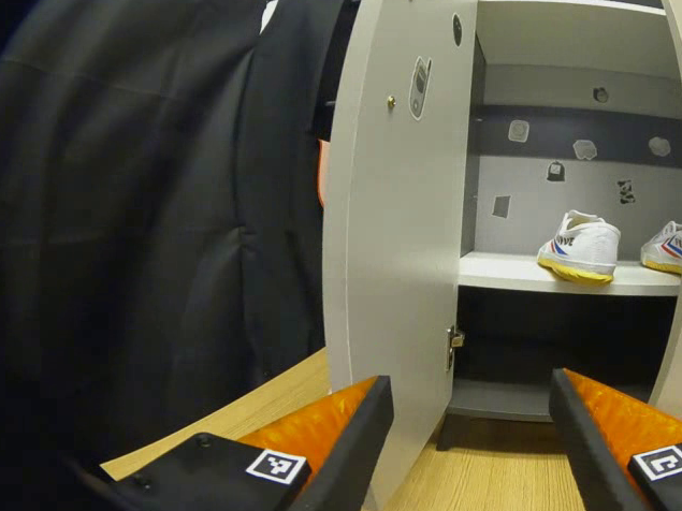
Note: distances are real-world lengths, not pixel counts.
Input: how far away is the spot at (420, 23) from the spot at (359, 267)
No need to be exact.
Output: Roughly 20cm.
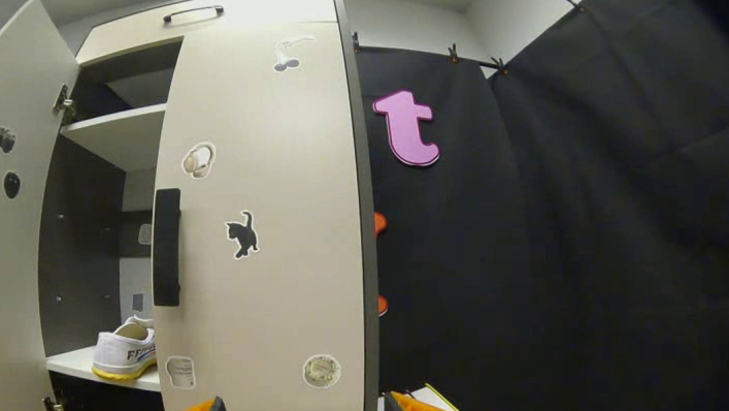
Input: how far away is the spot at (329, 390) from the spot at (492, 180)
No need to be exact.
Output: Roughly 81cm.
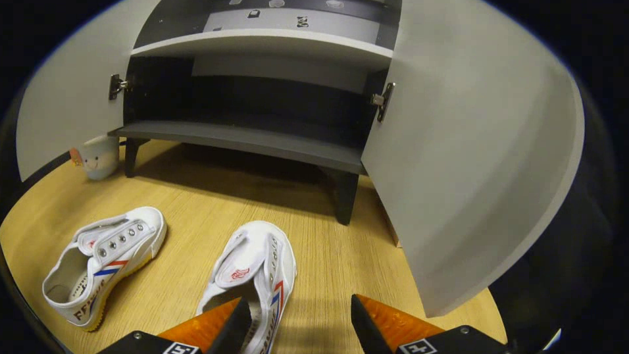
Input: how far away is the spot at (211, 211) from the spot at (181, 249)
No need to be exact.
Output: Roughly 10cm.
